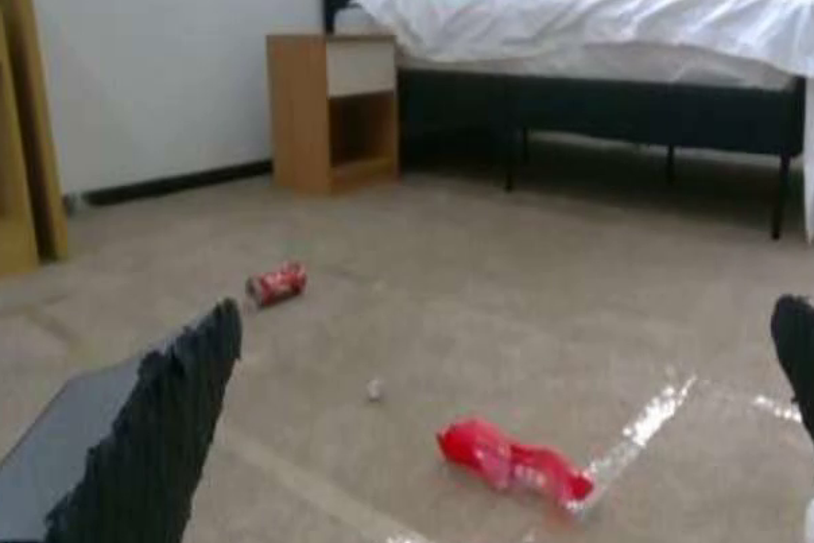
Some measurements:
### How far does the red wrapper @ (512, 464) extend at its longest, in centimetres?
Probably 22.1 centimeters.

